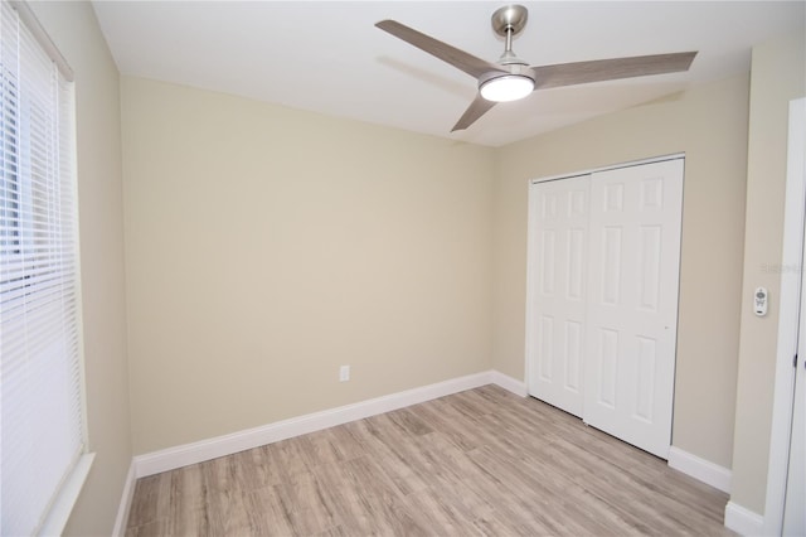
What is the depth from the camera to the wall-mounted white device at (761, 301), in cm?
185.9
